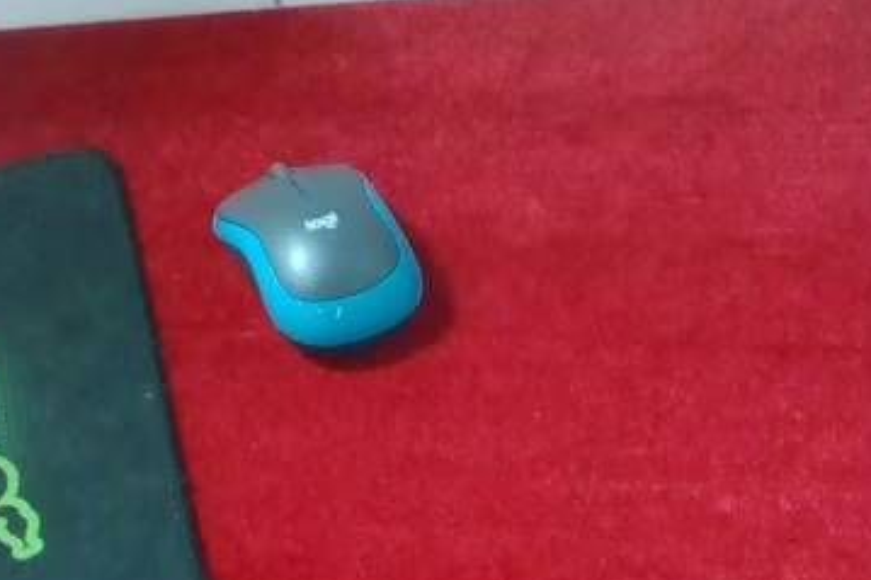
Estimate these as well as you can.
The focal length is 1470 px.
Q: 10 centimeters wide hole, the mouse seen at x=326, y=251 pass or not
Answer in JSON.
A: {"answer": true}
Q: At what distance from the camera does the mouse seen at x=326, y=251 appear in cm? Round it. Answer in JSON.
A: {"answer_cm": 45}
